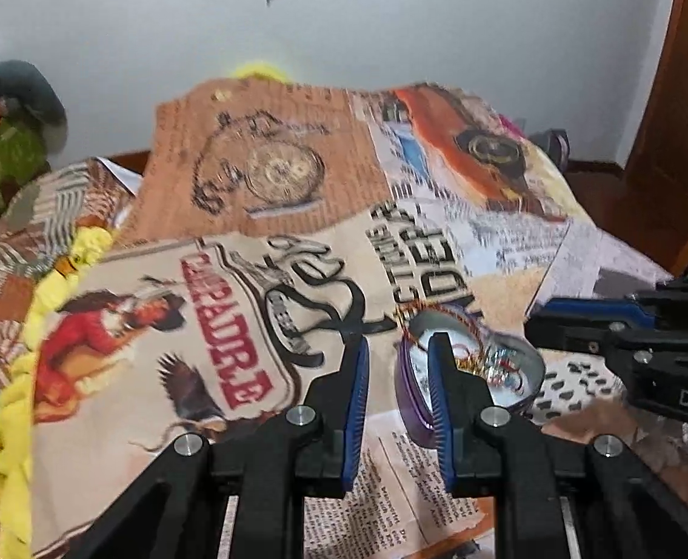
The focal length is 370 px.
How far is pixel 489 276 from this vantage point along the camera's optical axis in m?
0.327

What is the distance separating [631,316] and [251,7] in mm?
1456

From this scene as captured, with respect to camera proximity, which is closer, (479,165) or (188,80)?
(479,165)

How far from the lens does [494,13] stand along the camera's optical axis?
3.808ft

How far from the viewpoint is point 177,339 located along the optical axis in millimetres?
273

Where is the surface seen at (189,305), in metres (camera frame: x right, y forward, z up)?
(-0.134, 0.302, -0.024)

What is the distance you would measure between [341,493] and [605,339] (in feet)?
0.384

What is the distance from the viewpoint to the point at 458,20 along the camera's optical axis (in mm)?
1189

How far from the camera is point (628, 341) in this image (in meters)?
0.108

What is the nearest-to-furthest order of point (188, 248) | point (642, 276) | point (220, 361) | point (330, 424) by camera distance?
point (330, 424)
point (220, 361)
point (642, 276)
point (188, 248)

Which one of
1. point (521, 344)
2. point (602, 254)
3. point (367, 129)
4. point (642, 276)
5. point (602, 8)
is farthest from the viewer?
point (602, 8)

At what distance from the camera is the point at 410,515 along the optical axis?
0.564 ft

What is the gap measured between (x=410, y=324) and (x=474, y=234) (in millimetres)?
160

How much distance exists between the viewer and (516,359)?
0.231 metres

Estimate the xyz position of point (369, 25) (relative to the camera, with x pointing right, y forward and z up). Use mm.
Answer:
(64, 1180, 965)

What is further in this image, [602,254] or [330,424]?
[602,254]

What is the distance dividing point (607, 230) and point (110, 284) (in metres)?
1.843

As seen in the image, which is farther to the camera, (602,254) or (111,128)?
(111,128)

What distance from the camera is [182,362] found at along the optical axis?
0.845 feet

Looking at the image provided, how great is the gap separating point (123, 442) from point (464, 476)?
0.235 meters

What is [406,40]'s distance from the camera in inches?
48.81

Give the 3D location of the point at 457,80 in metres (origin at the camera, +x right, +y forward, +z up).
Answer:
(0.469, 1.379, 0.856)

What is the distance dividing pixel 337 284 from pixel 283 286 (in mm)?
50
